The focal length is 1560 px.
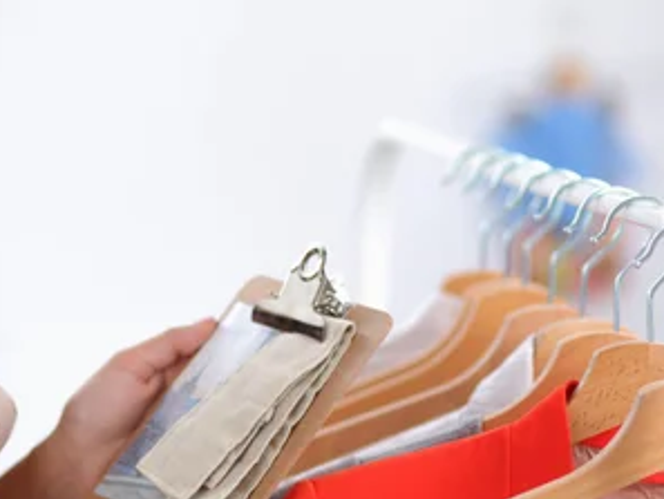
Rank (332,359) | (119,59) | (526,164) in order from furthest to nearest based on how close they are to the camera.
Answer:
(119,59) → (526,164) → (332,359)

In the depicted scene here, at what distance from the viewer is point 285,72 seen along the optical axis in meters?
3.21

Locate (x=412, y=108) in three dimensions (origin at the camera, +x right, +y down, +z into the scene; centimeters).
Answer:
(17, -30, 330)

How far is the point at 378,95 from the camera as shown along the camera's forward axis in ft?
10.8

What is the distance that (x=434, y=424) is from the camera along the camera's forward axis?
1.24m

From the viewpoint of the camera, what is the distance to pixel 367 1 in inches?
128

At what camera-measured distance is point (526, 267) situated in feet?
5.02

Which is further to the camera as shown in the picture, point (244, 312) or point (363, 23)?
point (363, 23)

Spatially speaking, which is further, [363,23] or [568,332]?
[363,23]

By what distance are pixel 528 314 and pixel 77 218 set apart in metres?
1.77

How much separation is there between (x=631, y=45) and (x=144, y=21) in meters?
1.07

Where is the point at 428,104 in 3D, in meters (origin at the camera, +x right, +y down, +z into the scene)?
(0.20, -0.31, 3.32)

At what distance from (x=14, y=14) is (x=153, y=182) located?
43 cm

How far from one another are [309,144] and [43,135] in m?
0.56

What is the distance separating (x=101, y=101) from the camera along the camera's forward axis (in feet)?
10.1

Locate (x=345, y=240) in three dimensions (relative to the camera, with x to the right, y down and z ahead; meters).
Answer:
(0.03, -0.02, 3.27)

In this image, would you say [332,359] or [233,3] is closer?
[332,359]

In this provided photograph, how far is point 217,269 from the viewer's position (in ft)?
10.5

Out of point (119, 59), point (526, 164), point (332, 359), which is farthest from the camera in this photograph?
point (119, 59)

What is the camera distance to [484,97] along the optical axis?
10.9ft

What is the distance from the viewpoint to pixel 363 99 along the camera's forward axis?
3264 millimetres

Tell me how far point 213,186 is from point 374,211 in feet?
4.85

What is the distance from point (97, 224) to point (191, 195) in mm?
205
